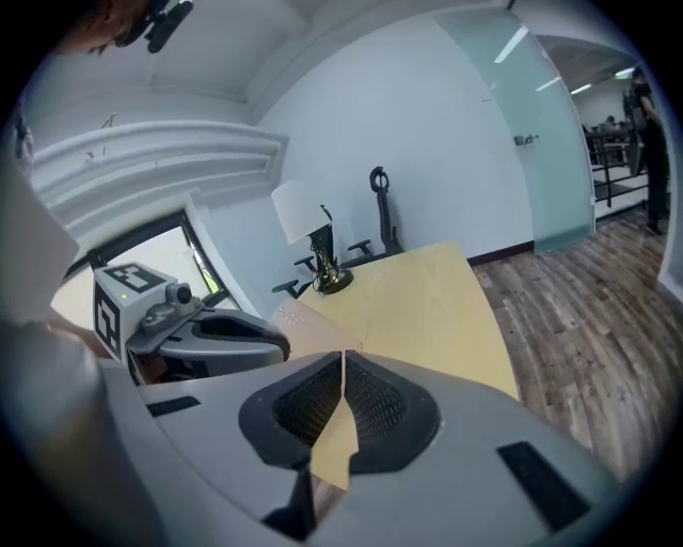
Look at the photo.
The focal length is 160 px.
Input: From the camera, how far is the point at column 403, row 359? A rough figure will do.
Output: From where the picture was taken, the point at column 403, row 359 is about 21 centimetres away.
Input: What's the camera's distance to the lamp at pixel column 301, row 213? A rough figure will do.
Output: The lamp at pixel column 301, row 213 lies at roughly 46 centimetres from the camera.
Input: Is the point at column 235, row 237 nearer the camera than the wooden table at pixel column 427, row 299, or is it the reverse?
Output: Between the point at column 235, row 237 and the wooden table at pixel column 427, row 299, the one more in the foreground is the wooden table at pixel column 427, row 299.
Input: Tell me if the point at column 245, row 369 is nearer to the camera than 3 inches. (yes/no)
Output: no
